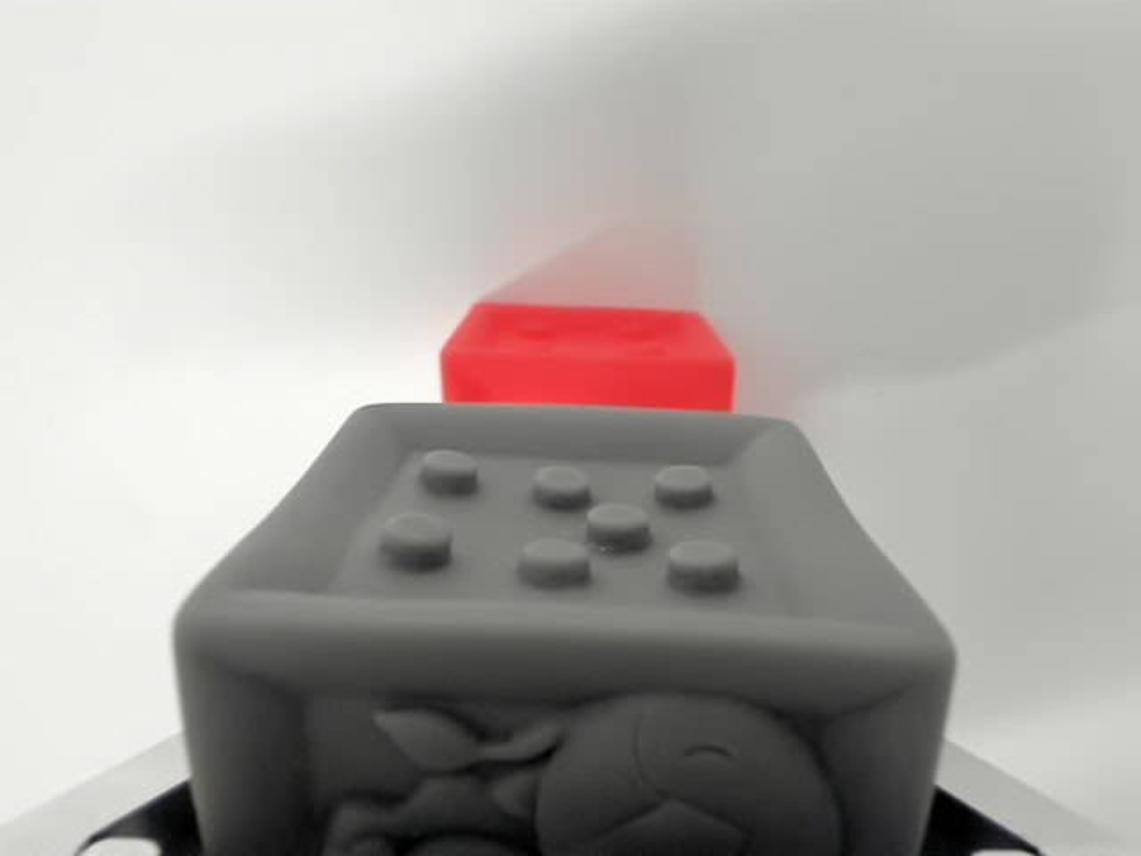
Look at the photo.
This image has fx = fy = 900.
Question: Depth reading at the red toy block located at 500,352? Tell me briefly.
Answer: Its depth is about 6.6 inches.

